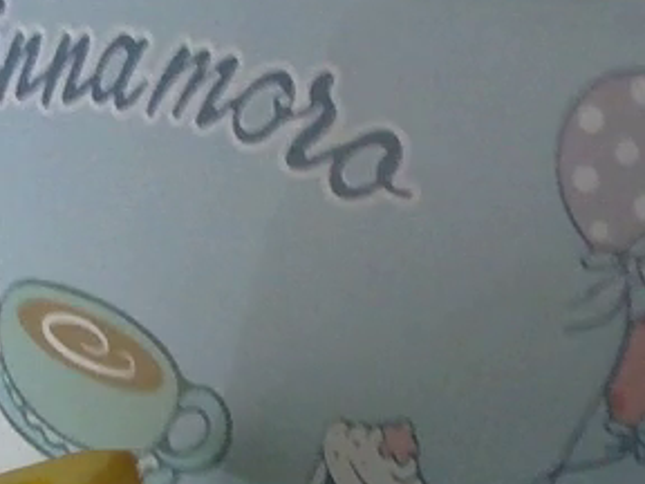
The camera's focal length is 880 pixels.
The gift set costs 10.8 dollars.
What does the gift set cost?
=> 10.8 dollars
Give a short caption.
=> Pastel cartoon print with cursive lettering
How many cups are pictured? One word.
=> One
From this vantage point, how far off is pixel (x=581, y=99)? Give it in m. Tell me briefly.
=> It's roughly 0.077m from the lens.
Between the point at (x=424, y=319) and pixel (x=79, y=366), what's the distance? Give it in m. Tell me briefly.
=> I'd say 0.047m.
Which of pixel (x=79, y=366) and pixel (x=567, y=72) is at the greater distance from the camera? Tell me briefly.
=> Probably pixel (x=79, y=366).
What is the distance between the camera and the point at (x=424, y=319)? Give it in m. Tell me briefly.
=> 0.088m or so.
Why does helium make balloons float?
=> Helium is less dense than the surrounding air, so the air pushes the balloon upward.
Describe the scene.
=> A pale blue-grey printed surface fills the view, with partly cut-off cursive lettering along the top. It shows a cartoon green cup with a swirl in a brown drink, a pinkish polka-dot balloon at the right, and part of another drawing at the bottom. A smooth yellow object pokes in at the lower left.
